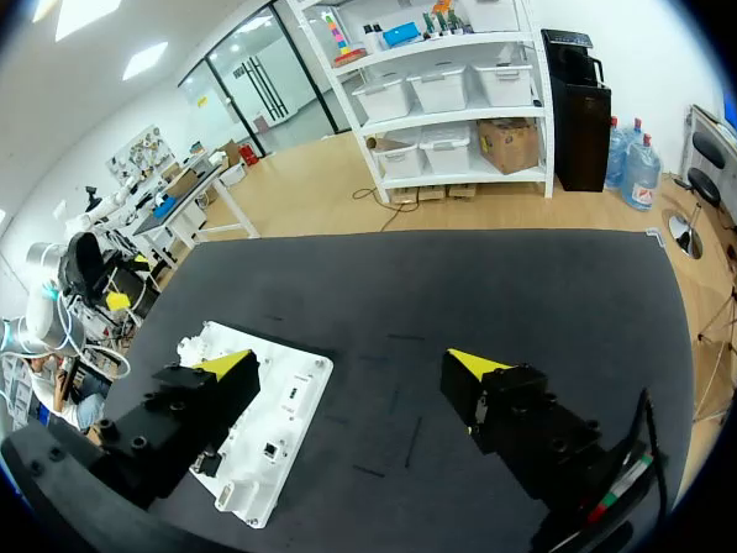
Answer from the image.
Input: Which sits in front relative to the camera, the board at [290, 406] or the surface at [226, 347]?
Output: The board at [290, 406].
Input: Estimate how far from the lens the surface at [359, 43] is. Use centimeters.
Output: 97.0 cm.
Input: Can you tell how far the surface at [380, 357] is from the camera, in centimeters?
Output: 29.2 cm.
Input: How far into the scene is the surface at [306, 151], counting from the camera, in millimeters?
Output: 2987 mm.
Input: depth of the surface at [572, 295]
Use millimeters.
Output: 239 mm.
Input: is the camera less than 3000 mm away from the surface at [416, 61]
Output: Yes.
